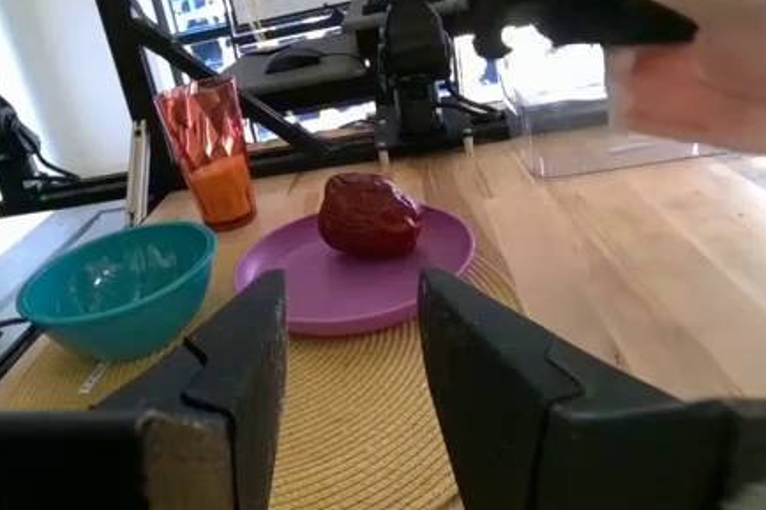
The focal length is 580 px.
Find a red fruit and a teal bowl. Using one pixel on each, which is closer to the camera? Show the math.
Red fruit: at (369, 221), depth ≈ 46.0 cm
Teal bowl: at (103, 315), depth ≈ 37.5 cm
Compare the depths: 37.5 < 46.0
Answer: teal bowl
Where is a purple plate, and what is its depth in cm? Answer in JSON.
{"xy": [350, 295], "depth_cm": 44.8}
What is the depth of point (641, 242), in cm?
45.0
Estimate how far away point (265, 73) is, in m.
1.16
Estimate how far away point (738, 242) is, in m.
0.42
